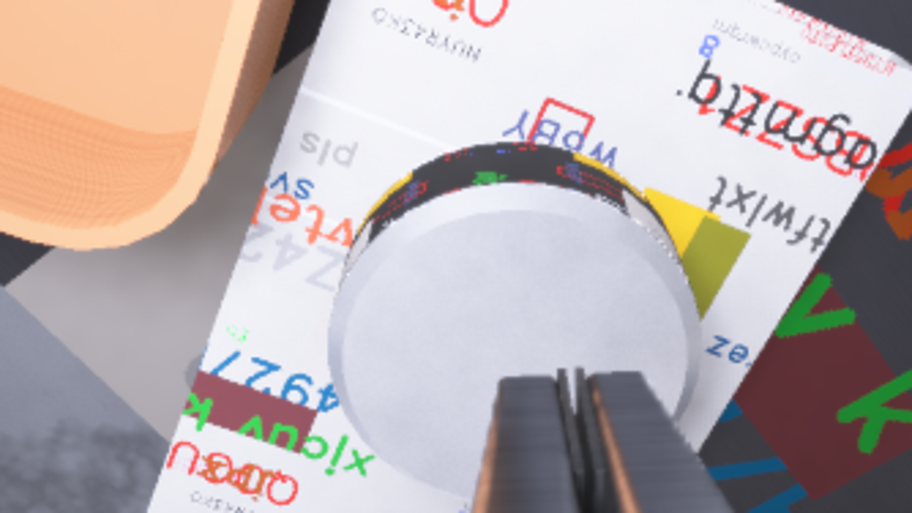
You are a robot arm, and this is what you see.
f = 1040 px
The book within 80 millimetres of the fingers' ends? Reply YES or NO.
=> NO
The can within 70 millimetres of the fingers' ends? Reply YES or NO.
=> NO
